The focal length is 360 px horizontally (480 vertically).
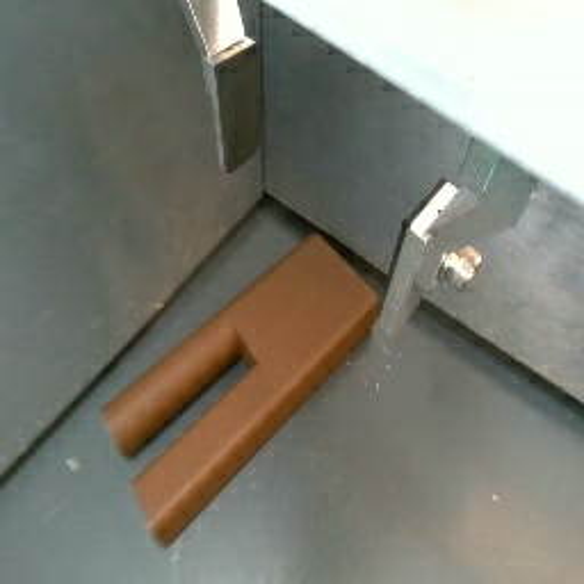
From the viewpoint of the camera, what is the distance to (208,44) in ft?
0.46

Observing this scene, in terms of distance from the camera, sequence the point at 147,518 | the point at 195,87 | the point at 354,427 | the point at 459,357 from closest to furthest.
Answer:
the point at 147,518 → the point at 354,427 → the point at 459,357 → the point at 195,87

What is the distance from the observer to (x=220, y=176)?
10.22 inches

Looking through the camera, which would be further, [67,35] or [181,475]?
[67,35]

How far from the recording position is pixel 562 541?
6.77 inches

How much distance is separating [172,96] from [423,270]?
0.20m

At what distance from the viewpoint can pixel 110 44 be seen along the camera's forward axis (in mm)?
218

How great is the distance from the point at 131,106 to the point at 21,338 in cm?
12.1

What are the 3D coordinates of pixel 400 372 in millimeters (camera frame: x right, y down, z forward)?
(70, 36, 216)

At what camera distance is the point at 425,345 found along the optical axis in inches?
8.86

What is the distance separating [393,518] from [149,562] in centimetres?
12.0

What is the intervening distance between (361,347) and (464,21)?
0.566ft

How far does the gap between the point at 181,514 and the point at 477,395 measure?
0.17 meters

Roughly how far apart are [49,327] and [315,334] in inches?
5.80

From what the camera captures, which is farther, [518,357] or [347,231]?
[347,231]

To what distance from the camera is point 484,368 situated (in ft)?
0.71

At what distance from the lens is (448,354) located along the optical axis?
0.727 ft

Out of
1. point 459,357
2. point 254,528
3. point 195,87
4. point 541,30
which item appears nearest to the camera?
point 541,30

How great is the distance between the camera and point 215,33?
0.461 ft

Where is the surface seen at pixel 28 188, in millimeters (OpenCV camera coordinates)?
(-139, -43, 192)

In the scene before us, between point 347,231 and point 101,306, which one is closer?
point 101,306

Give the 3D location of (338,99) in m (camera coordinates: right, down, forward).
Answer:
(0.038, -0.105, 0.256)

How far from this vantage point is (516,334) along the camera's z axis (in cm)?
20.7
